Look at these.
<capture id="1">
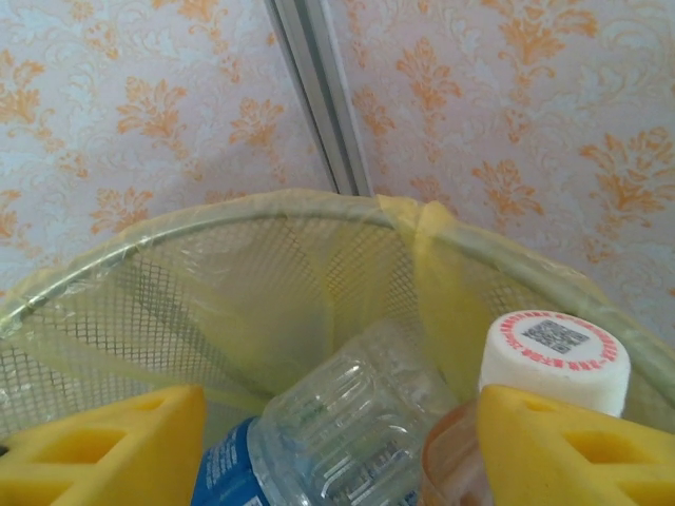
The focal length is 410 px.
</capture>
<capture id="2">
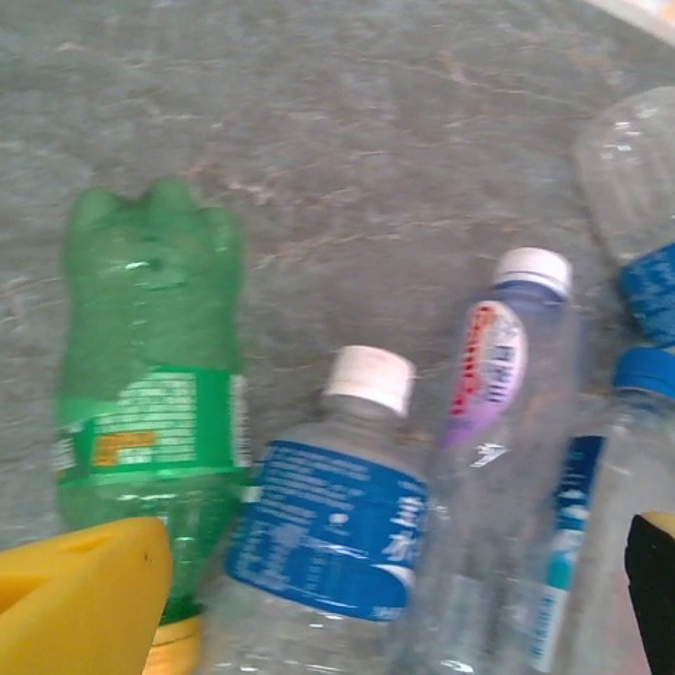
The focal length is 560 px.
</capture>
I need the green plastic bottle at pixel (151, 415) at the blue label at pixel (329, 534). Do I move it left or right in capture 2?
Right
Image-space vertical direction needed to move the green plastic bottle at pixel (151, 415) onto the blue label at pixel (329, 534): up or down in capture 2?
Down
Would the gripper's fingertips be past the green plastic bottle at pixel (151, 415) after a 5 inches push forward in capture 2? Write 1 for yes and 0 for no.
1
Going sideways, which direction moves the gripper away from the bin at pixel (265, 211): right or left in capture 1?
Right
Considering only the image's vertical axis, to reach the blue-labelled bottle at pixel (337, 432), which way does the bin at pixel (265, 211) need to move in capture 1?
Down
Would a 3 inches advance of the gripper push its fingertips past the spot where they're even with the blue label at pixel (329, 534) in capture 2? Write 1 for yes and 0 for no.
1
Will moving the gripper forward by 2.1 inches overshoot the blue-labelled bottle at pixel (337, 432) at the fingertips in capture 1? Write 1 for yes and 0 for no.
1
